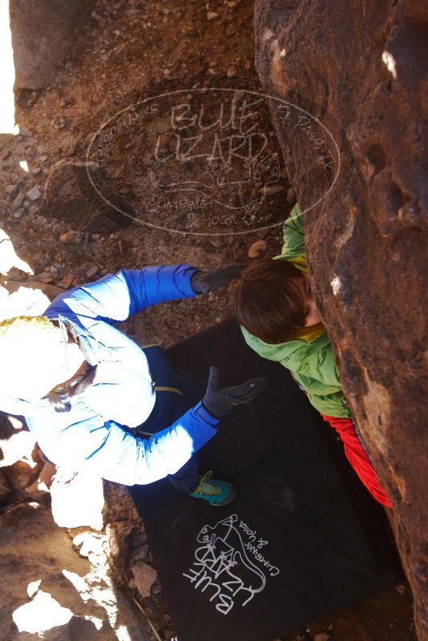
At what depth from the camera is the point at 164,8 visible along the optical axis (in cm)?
397

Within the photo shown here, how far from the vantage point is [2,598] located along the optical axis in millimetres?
2869

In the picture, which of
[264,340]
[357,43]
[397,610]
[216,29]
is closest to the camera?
[357,43]

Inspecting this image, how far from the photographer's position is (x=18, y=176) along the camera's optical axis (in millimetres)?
4285

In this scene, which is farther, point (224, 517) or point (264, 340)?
point (224, 517)

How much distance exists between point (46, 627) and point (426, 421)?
248cm

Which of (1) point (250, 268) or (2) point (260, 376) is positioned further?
(2) point (260, 376)

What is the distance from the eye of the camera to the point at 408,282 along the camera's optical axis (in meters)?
1.33

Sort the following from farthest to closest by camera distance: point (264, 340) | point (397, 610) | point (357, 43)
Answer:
point (397, 610)
point (264, 340)
point (357, 43)

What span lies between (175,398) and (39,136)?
9.22ft

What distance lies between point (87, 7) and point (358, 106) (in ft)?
12.3

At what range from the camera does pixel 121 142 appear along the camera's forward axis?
3.87m

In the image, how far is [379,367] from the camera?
1.45 metres

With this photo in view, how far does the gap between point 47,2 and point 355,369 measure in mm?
4199

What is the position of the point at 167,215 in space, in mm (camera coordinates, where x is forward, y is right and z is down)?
(3686, -346, -785)

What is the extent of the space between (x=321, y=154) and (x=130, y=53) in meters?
2.97

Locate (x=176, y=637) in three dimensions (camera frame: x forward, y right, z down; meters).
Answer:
(2.94, -0.22, 1.89)

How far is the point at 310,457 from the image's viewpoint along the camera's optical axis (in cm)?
287

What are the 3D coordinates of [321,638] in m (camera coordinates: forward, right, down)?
(2.66, 0.58, 1.72)

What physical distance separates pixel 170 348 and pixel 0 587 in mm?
1772

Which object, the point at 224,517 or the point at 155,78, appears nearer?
the point at 224,517

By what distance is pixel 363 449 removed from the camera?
2.10 metres

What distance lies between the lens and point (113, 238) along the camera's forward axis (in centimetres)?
381
